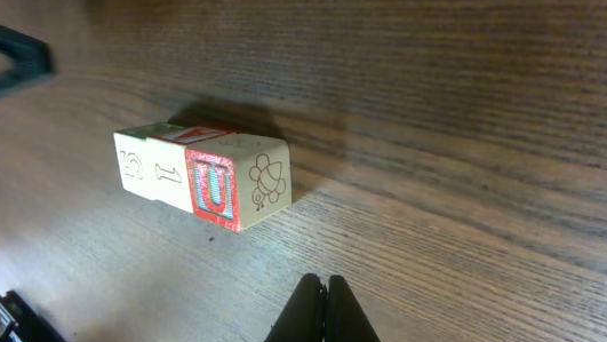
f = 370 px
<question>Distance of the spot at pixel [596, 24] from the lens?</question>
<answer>3.4 inches</answer>
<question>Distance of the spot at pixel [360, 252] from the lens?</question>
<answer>5.9 inches</answer>
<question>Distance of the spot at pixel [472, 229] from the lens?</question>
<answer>4.7 inches</answer>
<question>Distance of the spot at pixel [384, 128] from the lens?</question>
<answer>5.1 inches</answer>
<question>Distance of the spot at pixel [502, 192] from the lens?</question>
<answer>4.3 inches</answer>
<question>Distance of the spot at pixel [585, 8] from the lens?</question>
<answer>3.4 inches</answer>
